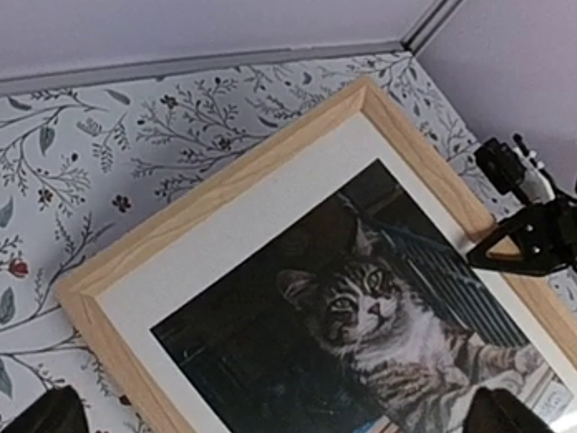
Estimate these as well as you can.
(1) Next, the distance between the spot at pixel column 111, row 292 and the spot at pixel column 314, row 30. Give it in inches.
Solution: The distance is about 19.6 in.
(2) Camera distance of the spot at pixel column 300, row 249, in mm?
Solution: Depth: 467 mm.
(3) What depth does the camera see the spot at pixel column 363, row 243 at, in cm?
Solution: 48.4 cm or so.
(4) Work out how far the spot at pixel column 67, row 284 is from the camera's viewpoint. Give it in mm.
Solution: The spot at pixel column 67, row 284 sits about 403 mm away.
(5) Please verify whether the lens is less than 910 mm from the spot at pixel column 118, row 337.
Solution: yep
